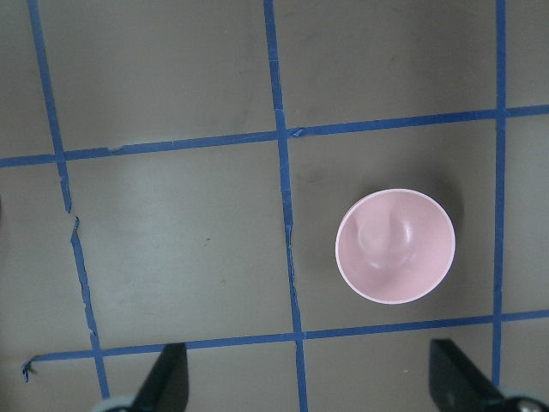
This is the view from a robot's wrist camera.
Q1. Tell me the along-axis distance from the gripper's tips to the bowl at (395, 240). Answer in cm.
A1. 29.2 centimeters

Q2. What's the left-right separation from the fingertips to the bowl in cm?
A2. right 12.1 centimeters

